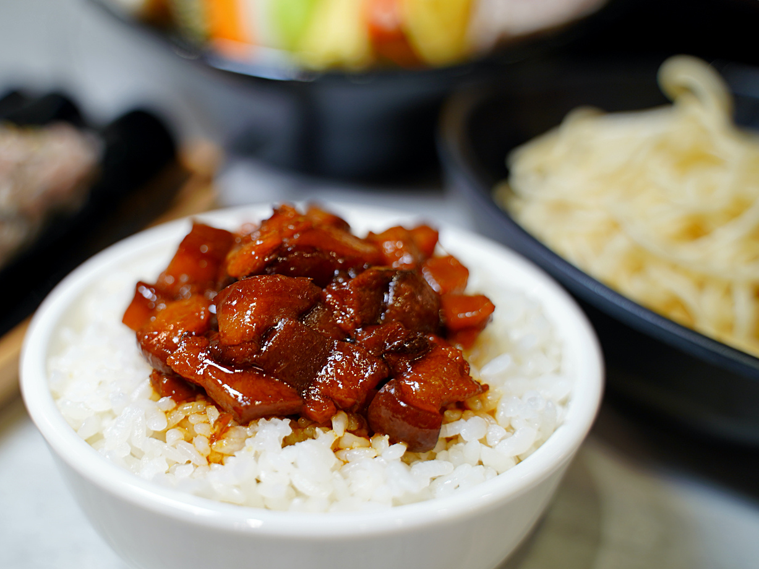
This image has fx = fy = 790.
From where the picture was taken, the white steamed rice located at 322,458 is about 0.148 m away.
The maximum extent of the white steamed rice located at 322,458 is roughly 0.099 m.
